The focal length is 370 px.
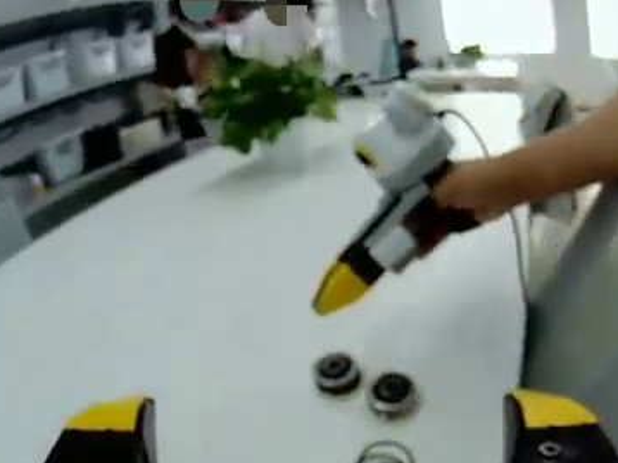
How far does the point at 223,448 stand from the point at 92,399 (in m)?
0.182

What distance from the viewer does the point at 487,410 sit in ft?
0.829

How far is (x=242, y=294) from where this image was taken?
477mm

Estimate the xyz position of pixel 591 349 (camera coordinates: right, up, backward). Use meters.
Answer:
(0.228, -0.097, -0.221)

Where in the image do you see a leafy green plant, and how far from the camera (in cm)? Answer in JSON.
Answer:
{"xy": [268, 95], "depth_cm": 83.0}

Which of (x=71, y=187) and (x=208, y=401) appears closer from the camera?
(x=208, y=401)

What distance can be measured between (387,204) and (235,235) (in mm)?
382

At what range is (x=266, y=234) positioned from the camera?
2.063ft

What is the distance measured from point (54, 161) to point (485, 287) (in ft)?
7.746

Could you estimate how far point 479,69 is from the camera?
3.146 m

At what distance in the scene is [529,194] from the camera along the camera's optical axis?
0.916 feet

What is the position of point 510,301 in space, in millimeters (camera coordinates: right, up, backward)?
(224, -79, -362)

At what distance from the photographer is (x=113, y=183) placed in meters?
2.500

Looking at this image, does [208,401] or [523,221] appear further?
[523,221]

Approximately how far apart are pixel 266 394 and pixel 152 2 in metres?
2.668

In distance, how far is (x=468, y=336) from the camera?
1.097ft

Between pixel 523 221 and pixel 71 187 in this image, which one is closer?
pixel 523 221

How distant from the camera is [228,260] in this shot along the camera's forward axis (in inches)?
22.46
